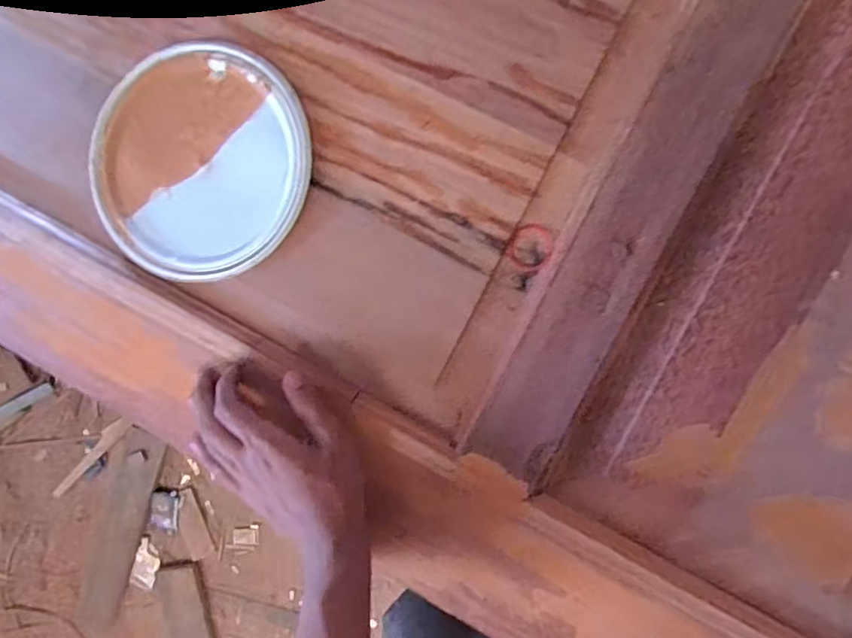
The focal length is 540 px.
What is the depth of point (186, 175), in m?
0.411
